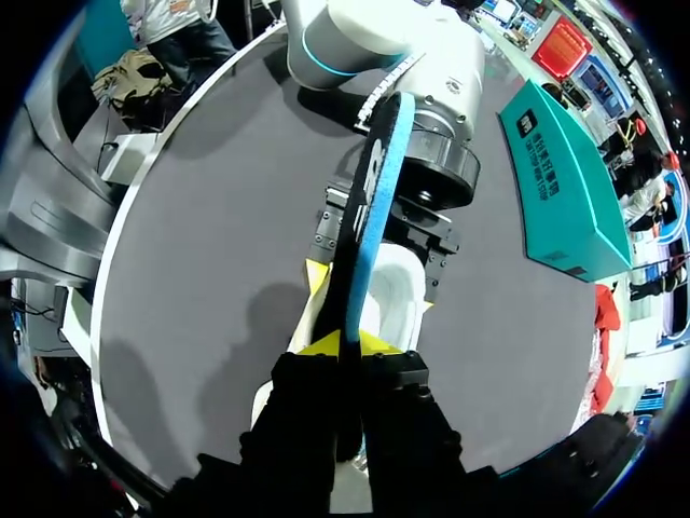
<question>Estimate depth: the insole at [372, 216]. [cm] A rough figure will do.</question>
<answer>approx. 10 cm</answer>
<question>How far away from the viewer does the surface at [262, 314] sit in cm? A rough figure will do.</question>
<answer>approx. 22 cm</answer>
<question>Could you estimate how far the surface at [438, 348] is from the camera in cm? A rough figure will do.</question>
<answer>approx. 23 cm</answer>
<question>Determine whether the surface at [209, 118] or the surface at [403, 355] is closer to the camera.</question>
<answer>the surface at [403, 355]</answer>
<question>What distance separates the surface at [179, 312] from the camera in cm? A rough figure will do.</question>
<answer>approx. 20 cm</answer>
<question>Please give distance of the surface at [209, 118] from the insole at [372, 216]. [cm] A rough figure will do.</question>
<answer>approx. 36 cm</answer>
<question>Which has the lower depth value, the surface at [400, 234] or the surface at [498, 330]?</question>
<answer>the surface at [400, 234]</answer>
